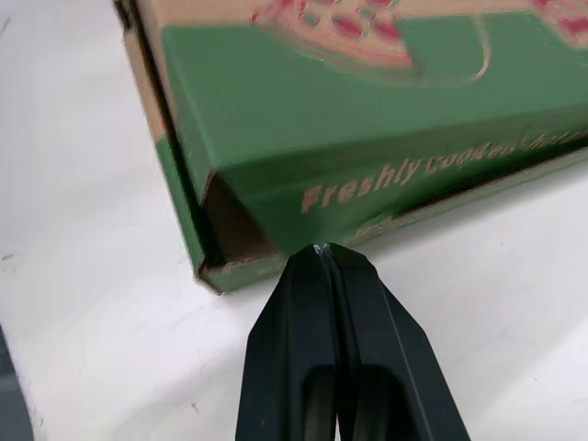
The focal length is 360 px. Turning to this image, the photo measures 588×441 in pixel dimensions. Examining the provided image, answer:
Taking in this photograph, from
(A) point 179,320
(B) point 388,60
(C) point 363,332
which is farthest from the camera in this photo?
(A) point 179,320

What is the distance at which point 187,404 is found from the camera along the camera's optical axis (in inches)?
4.87

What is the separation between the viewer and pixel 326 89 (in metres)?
0.080

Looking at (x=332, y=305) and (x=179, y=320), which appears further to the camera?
(x=179, y=320)

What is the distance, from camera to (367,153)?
81 mm

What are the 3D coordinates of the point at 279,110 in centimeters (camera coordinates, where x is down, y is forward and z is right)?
(-2.2, 7.3, -0.3)

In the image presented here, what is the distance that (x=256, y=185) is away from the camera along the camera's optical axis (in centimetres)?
7.3

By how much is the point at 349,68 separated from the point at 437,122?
25mm

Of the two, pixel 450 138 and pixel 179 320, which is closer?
pixel 450 138

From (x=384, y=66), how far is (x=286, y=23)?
27mm

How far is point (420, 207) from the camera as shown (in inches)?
5.17

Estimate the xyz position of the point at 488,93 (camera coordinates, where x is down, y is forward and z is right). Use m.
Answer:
(-0.036, 0.099, 0.054)

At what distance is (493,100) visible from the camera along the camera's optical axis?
3.88 inches

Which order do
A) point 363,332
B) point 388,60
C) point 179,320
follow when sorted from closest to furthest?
point 363,332, point 388,60, point 179,320

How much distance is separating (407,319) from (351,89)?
0.052 m

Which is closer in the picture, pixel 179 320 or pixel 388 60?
pixel 388 60

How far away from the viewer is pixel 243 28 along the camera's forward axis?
8.5cm

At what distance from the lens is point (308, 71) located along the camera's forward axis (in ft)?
0.269

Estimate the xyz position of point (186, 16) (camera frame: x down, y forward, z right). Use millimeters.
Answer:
(-47, 82, -25)

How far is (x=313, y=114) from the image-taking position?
0.245ft

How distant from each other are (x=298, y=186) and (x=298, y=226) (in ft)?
0.065
